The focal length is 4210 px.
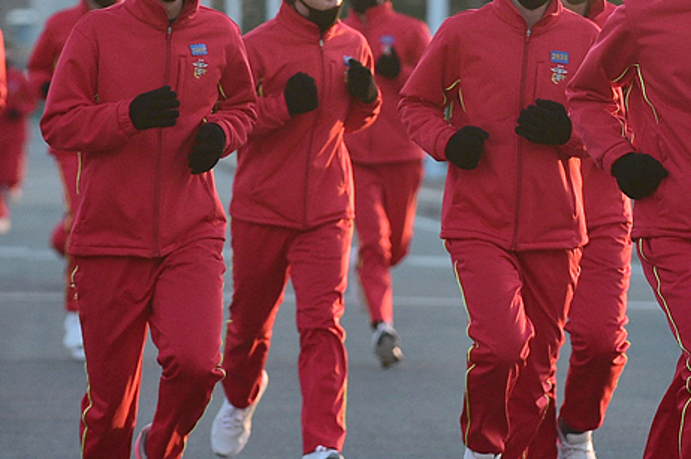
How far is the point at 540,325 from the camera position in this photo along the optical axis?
49.0 ft

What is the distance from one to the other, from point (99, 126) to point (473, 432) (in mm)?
1886

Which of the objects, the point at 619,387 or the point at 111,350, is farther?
the point at 619,387

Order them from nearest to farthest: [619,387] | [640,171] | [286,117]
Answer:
[640,171], [286,117], [619,387]

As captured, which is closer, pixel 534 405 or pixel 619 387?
pixel 534 405

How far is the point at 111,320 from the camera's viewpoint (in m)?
14.0

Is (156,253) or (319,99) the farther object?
(319,99)

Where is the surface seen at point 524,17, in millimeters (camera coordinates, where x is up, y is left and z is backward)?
(762, -641, -15138)

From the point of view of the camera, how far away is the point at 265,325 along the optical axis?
1741cm

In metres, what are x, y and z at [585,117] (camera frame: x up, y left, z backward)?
(0.37, -0.78, -13.74)

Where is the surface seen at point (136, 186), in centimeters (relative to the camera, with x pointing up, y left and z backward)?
(14, 69, -1395)

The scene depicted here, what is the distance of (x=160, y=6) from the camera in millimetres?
14026

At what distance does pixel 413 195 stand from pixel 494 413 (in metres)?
11.3

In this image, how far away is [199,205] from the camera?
14.1 metres

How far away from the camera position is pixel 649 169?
13.1 metres

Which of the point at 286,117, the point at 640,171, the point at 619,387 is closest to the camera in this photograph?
the point at 640,171

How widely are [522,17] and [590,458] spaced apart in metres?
1.91

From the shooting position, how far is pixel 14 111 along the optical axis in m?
39.8

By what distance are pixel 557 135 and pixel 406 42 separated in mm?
11019

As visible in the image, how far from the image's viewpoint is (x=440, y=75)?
15250 millimetres

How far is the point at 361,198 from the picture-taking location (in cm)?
2528

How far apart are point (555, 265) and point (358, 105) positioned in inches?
108

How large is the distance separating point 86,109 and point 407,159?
1177cm
